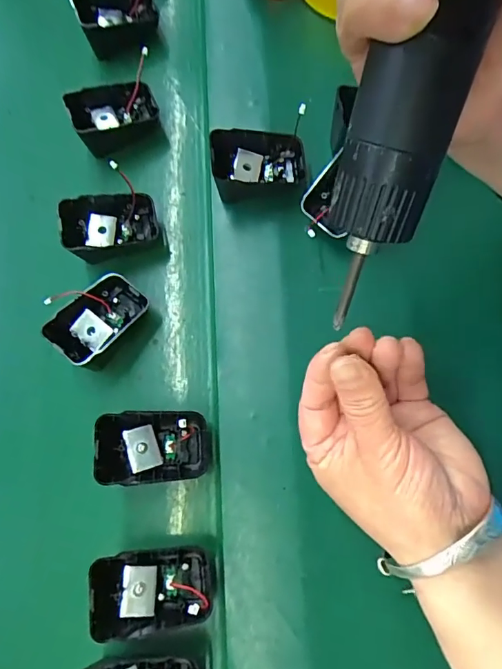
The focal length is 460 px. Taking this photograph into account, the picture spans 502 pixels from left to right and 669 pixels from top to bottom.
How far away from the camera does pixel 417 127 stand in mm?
145

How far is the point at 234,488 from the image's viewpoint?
300mm

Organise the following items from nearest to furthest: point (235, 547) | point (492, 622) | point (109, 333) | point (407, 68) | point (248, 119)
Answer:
point (407, 68), point (492, 622), point (235, 547), point (109, 333), point (248, 119)

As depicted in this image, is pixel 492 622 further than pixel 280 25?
No

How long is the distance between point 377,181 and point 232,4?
1.160ft

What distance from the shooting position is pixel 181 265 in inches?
14.08

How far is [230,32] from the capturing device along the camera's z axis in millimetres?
395

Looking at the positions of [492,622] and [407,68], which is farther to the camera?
[492,622]

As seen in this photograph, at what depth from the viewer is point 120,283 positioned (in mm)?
340

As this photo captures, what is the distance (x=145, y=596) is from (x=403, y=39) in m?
0.30

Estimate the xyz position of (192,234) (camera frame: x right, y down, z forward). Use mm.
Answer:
(-47, -79, 363)

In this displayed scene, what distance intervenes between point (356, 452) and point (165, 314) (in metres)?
0.19

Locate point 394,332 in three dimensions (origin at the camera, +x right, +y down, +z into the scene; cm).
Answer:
(11.0, -0.1, 35.3)

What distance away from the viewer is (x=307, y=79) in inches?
15.14

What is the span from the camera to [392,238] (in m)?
0.17

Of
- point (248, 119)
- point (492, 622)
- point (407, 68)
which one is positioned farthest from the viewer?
point (248, 119)

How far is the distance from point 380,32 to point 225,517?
26.8 centimetres

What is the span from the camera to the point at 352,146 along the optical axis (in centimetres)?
15.8

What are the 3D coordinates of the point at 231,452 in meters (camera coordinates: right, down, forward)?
(-0.013, 0.079, 0.305)

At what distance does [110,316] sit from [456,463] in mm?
243

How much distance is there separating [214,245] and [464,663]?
0.29 meters

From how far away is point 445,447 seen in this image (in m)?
0.22
